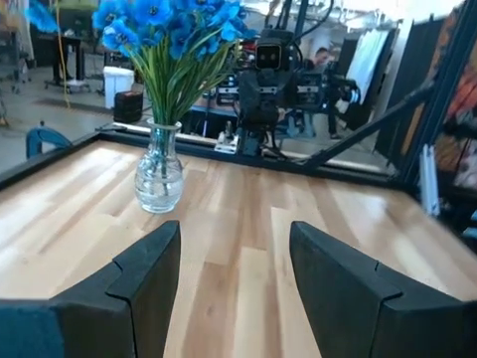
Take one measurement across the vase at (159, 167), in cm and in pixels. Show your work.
Actual size ≈ 13.4 cm
Edges: (159, 124), (159, 213)
Size in pixels = 213 − 124 = 89 px
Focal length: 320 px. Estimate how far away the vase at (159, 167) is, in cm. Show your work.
Depth = focal length × actual size / size in pixels = 320 × 13.4 / 89 = 48.2 cm
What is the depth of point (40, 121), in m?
3.98
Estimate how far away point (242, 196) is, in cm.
58.7
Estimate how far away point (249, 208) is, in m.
0.55
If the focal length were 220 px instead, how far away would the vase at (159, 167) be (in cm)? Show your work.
Depth = focal length × actual size / size in pixels = 220 × 13.4 / 89 = 33.1 cm
